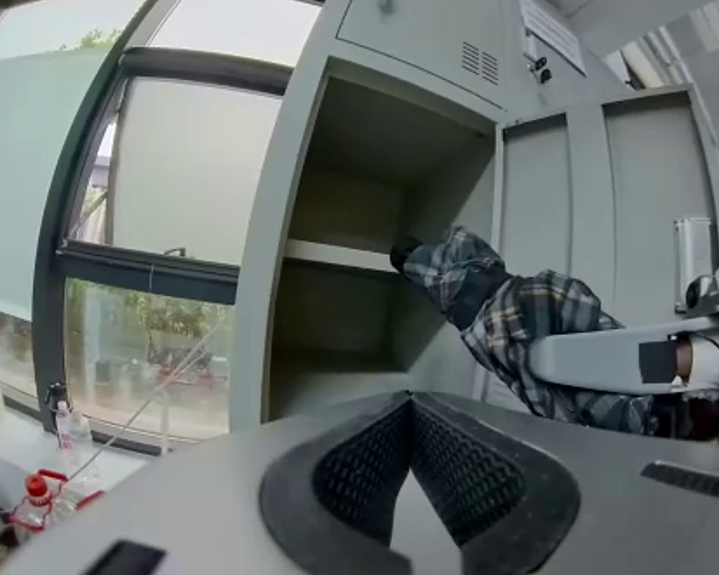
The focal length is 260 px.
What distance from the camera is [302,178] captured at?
63.6cm

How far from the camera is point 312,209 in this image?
0.650 meters

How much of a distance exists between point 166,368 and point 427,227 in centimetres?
111.9

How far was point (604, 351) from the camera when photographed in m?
0.092

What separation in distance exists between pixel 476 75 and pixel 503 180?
167mm

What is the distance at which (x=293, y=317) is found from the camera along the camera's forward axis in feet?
2.143

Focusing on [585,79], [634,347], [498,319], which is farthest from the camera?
[585,79]

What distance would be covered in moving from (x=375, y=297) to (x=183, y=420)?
98.6 cm

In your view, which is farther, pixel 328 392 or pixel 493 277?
pixel 328 392

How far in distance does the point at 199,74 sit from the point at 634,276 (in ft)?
4.798

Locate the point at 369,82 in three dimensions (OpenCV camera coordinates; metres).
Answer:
(0.005, -0.253, 0.274)

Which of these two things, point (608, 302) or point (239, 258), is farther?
point (239, 258)

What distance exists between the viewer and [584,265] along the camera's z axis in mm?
210

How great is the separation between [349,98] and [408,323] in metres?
0.445

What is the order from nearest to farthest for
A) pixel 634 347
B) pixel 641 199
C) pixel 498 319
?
pixel 634 347
pixel 498 319
pixel 641 199

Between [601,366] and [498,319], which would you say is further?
[498,319]

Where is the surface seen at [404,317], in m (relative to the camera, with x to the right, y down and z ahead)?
(0.102, 0.071, 0.592)

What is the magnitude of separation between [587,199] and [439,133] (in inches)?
9.97

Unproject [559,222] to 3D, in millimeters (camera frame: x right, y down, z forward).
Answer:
(225, -73, 239)

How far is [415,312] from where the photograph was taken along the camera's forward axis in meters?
0.546

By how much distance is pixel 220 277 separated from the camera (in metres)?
0.891

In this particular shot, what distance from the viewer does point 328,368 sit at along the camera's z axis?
53.5 centimetres

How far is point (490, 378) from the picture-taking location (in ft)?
0.992
